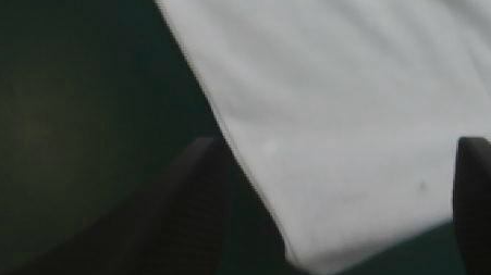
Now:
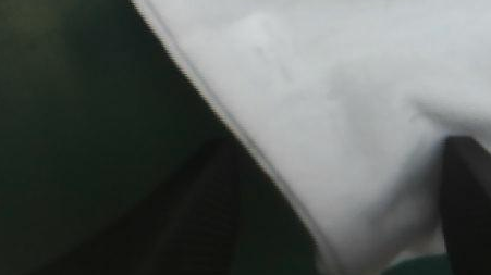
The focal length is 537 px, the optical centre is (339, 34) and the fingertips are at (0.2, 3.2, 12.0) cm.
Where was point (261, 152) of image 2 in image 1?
[267, 201]
